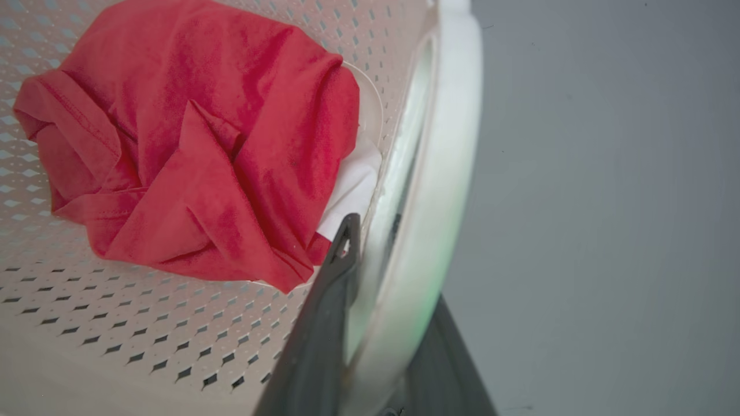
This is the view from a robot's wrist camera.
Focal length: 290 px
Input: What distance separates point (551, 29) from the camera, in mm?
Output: 449
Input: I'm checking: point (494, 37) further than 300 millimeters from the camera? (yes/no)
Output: Yes.
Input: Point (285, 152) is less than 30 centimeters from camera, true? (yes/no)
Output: Yes.
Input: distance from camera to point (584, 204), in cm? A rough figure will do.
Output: 43
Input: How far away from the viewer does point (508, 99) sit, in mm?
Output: 442
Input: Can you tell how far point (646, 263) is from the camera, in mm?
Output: 415
